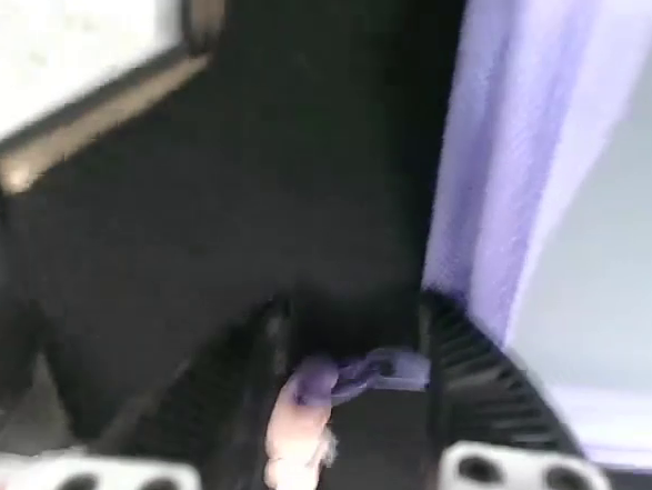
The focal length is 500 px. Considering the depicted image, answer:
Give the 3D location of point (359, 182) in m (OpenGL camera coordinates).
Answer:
(0.008, 0.014, -0.114)

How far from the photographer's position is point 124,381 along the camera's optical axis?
0.162m

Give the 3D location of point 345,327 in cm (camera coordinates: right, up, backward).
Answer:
(0.6, -2.3, -13.8)

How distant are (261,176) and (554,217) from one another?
0.066 meters

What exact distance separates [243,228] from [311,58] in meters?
0.044

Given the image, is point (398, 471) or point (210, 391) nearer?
point (210, 391)

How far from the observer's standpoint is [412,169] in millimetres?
111

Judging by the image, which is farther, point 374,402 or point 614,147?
point 374,402

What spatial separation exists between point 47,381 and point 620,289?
0.173 m

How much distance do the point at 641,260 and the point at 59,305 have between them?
0.154 meters

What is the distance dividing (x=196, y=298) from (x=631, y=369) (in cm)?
12.0

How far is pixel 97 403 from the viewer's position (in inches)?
6.69

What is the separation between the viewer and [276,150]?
0.112 m

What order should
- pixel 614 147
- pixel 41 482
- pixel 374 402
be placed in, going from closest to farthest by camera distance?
pixel 41 482 → pixel 614 147 → pixel 374 402

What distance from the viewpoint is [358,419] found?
0.159m

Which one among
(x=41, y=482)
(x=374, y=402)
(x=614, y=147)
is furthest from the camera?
(x=374, y=402)

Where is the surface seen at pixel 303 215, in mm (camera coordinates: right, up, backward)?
(-5, 7, -120)

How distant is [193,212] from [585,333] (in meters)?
0.105

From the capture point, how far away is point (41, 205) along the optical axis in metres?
0.127

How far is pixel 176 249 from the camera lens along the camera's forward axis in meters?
0.130

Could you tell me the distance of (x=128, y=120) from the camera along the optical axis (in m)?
0.112

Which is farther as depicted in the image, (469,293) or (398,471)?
(398,471)

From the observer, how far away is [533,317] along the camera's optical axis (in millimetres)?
129
